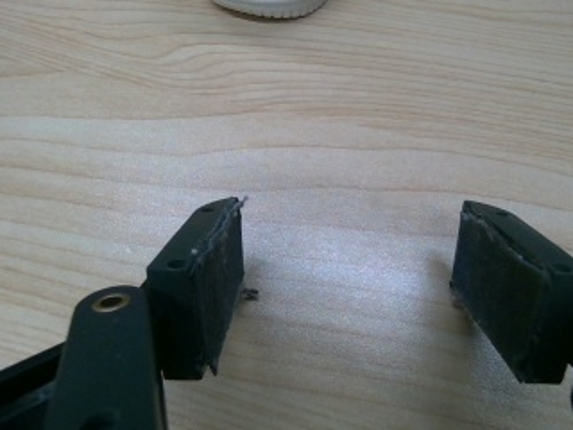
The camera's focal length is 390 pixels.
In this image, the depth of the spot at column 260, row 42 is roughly 15.6 cm.
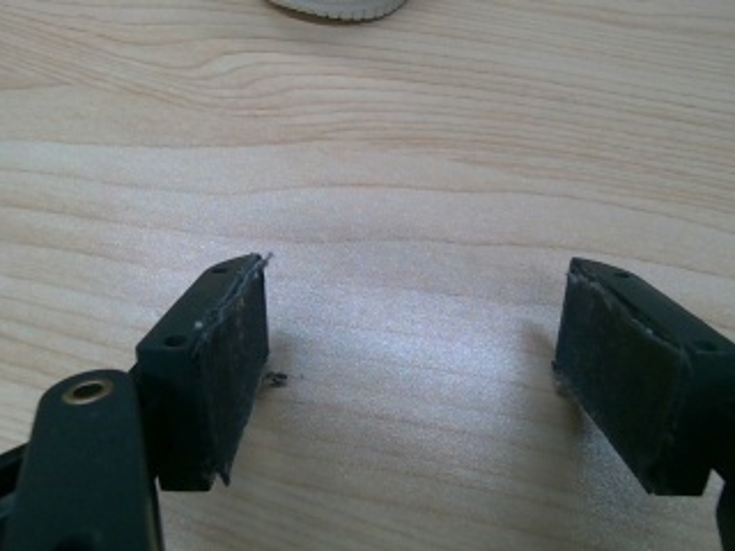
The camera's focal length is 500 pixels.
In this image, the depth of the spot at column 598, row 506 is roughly 9.3 cm.
